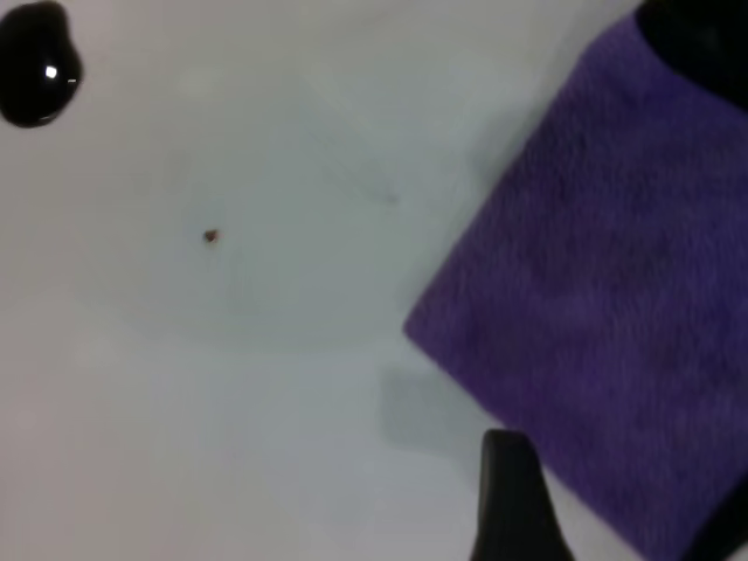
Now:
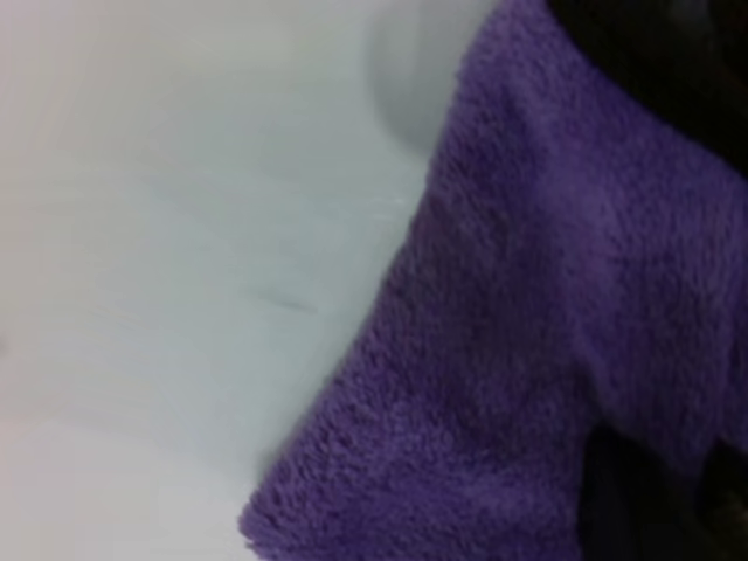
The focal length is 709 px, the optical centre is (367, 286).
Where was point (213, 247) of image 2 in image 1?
[321, 180]
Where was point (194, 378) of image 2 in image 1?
[311, 264]
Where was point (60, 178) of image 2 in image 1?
[230, 144]
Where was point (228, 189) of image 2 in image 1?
[329, 144]
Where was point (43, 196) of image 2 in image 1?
[221, 156]
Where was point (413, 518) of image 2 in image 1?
[452, 345]
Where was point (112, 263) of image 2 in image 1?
[261, 194]
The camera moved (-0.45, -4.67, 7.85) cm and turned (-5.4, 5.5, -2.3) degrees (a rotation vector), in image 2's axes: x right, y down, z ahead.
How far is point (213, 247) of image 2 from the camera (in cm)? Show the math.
Same point in image 1: (321, 180)
Lens distortion: small
With the camera's turn undone = (321, 180) rotated by (5.4, -5.5, 2.3) degrees = (256, 106)
Parallax in y = 106 - 247 = -141 px
Pixels from centre = 106 - 286 = -180 px
Depth = (focal length × move down - pixels from centre × move ahead) / parallax = (709 × (-4.67) - (-180) × 7.85) / (-141) = (-3311.03 - (-1413)) / (-141) = -1898.03 / (-141) = 13.5 cm
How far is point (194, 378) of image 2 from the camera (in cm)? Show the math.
Same point in image 1: (311, 264)
Lens distortion: small
With the camera's turn undone = (311, 264) rotated by (5.4, -5.5, 2.3) degrees = (243, 192)
Parallax in y = 192 - 378 = -186 px
Pixels from centre = 192 - 286 = -94 px
Depth = (focal length × move down - pixels from centre × move ahead) / parallax = (709 × (-4.67) - (-94) × 7.85) / (-186) = (-3311.03 - (-737.9)) / (-186) = -2573.13 / (-186) = 13.8 cm
